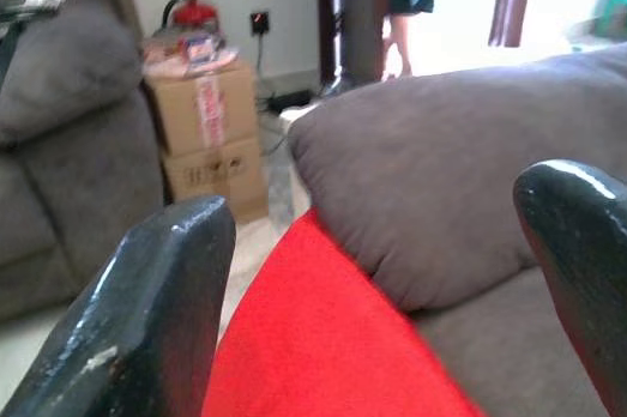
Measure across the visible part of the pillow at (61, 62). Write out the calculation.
Physical size ≈ 23.0 cm
Opposite edges: (1, 89), (130, 33)
Apparent size = √((130 - 1)² + (89 - 33)²) = 141 px
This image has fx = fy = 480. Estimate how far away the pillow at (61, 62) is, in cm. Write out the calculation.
Depth = focal length × physical size / apparent size = 480 × 23.0 / 141 = 78.3 cm
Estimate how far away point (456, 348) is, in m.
0.41
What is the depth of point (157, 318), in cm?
6.1
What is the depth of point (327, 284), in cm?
41.3
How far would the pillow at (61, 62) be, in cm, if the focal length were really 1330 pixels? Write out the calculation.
Depth = focal length × physical size / apparent size = 1330 × 23.0 / 141 = 217.0 cm
